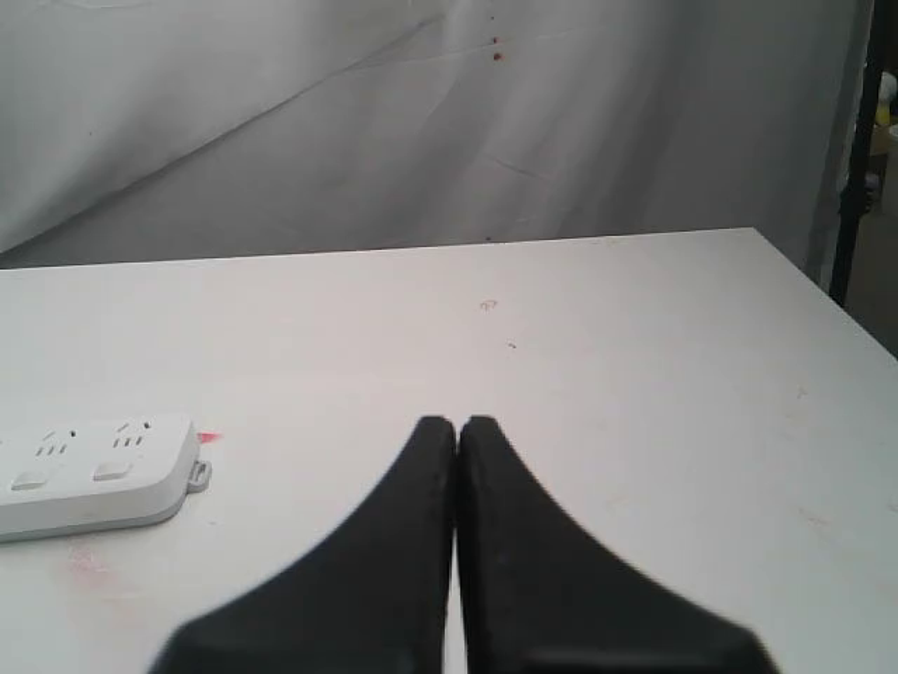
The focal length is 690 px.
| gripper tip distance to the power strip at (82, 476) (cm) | 32.3 |
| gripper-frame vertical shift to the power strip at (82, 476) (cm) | 14.1 down |
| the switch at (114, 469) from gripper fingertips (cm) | 31.7 |
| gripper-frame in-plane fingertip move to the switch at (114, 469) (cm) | 17.8 left / 14.0 down |
